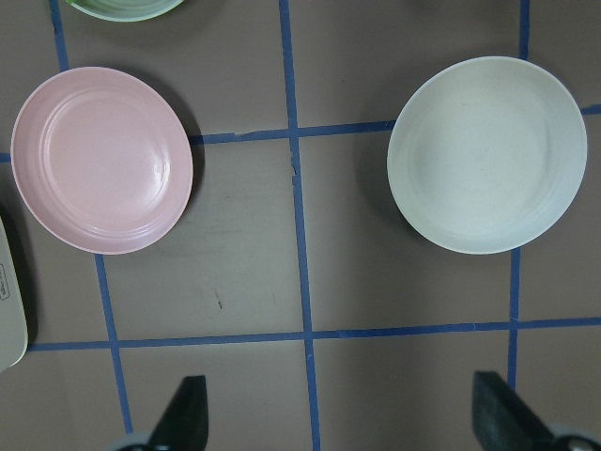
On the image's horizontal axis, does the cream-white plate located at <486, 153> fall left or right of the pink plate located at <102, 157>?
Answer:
Right.
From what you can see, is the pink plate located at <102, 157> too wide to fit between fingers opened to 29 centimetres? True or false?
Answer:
False.
